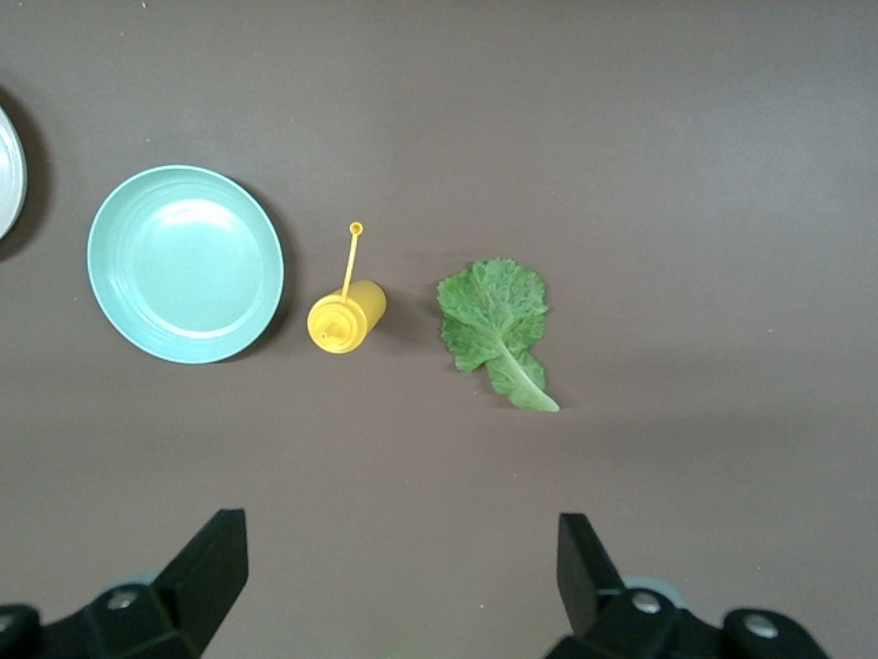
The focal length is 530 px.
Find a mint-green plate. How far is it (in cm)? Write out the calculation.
Position in the image: (184, 247)
Edges: (113, 192), (257, 335)
Size in pixels = √((257 − 113)² + (335 − 192)²) = 203 px
True size ≈ 19.7 cm
Distance = focal length × true size / size in pixels = 530 × 19.7 / 203 = 51.4 cm
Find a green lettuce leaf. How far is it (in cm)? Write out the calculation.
Position in the image: (491, 302)
Edges: (488, 261), (503, 393)
Size in pixels = √((503 − 488)² + (393 − 261)²) = 133 px
True size ≈ 13.8 cm
Distance = focal length × true size / size in pixels = 530 × 13.8 / 133 = 55.0 cm
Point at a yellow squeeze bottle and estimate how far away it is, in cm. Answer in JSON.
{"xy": [343, 316], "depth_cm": 41.0}
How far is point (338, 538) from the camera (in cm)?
61.0
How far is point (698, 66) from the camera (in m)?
0.516
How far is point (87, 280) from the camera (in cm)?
56.1
